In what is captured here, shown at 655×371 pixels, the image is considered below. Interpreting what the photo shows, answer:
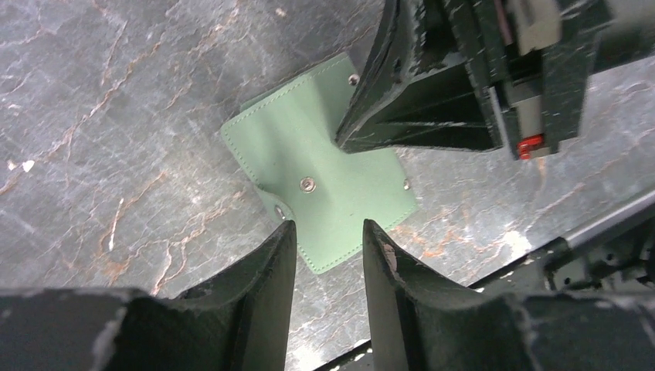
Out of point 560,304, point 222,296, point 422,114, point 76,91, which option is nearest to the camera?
point 560,304

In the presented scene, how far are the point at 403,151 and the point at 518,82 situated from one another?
0.391 ft

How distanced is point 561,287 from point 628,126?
0.429 ft

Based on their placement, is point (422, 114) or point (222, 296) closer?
point (222, 296)

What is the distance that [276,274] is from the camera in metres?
0.09

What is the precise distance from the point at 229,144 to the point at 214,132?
21mm

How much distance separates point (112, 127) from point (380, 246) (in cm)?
16.6

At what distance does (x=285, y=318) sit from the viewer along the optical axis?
10.9 cm

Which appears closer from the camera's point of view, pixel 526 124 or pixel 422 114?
pixel 526 124

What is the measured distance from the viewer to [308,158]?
185mm

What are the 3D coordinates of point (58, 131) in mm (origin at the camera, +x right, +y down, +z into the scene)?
(-149, -30, 180)

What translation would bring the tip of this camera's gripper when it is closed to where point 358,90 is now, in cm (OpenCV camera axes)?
(1.4, -6.2, 0.4)

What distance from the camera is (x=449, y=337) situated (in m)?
0.05

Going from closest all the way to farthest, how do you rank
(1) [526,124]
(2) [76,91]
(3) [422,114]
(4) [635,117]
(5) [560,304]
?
(5) [560,304] < (1) [526,124] < (3) [422,114] < (2) [76,91] < (4) [635,117]

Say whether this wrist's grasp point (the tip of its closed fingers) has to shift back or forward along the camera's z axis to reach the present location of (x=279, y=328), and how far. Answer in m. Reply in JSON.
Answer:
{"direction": "back", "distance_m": 0.051}

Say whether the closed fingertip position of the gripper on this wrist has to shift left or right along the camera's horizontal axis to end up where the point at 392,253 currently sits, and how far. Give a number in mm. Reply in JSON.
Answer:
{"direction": "right", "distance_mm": 20}

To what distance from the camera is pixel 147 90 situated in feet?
0.60

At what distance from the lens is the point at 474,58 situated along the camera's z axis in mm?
93

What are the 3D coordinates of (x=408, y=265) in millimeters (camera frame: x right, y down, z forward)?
(21, 22, 93)

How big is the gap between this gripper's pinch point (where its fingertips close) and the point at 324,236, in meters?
0.05

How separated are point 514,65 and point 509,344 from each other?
9.2cm

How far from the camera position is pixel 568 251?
0.858 feet

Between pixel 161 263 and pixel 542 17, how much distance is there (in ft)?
0.72

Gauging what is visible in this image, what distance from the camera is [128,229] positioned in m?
0.20

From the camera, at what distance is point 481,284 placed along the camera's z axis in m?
0.26

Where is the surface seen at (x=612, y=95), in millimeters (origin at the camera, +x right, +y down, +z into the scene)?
(202, -66, 239)

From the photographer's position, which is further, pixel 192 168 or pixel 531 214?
pixel 531 214
